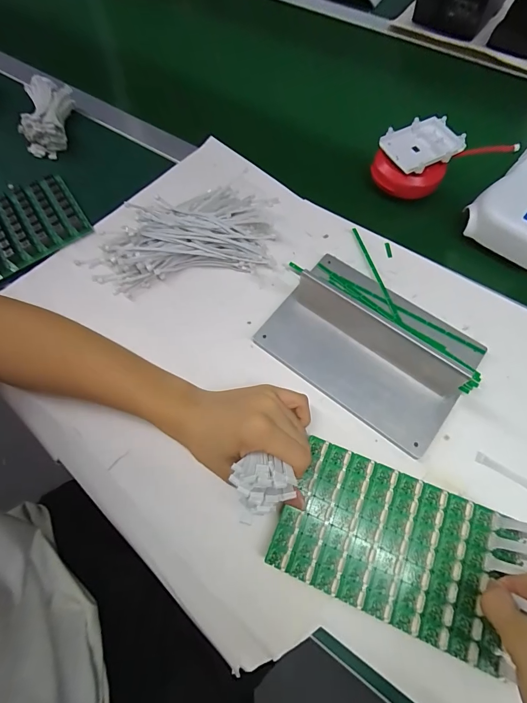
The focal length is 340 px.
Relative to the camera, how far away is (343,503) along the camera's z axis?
29.8 cm

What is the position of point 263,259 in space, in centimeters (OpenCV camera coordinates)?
(0.0, -10.8, 40.4)

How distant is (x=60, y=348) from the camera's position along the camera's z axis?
0.317 m

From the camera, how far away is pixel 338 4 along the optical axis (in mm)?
597

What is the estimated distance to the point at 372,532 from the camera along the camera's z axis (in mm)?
290

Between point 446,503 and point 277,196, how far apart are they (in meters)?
0.384

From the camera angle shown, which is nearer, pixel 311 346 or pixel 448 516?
pixel 448 516

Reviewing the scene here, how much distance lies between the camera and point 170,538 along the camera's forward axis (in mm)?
315

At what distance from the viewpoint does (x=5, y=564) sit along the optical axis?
313 mm

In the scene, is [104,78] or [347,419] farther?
[104,78]

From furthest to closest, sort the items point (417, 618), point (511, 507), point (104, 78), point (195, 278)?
point (104, 78) → point (195, 278) → point (511, 507) → point (417, 618)

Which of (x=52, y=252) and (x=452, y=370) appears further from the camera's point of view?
(x=52, y=252)

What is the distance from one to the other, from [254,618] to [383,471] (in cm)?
16.6

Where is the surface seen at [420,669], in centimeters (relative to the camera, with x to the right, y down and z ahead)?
(12.3, 24.9, 27.0)

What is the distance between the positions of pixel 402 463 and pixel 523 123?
69.5cm

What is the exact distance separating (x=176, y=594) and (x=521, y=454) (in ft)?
1.135

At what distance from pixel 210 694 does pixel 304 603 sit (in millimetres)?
205

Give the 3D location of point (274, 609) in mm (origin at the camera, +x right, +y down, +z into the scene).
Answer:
(9, 216, 288)

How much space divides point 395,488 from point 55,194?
0.515 meters

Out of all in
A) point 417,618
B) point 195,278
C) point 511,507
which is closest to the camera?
point 417,618

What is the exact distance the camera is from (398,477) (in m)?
0.303

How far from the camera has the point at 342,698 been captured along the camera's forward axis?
87.5 centimetres

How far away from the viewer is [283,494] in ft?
0.853
